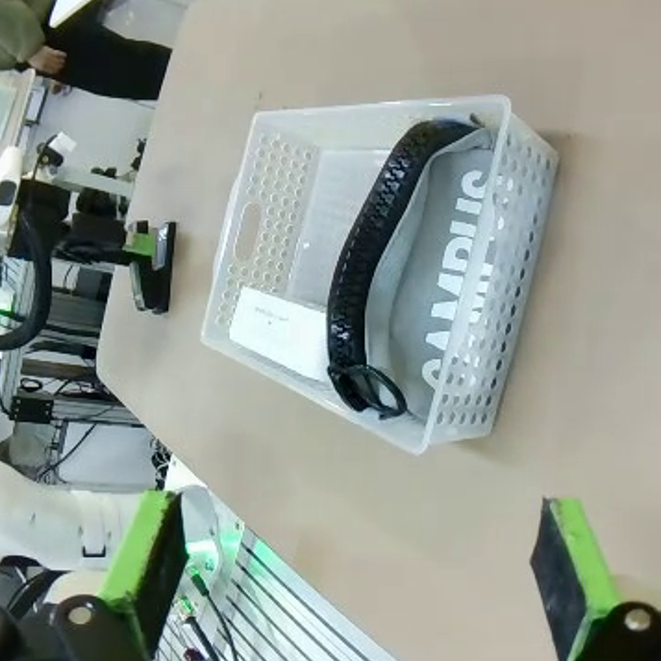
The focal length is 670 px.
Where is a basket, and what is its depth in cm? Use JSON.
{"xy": [311, 160], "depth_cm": 61.3}
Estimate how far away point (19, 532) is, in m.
0.71
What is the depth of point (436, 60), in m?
0.51
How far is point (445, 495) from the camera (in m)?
0.45
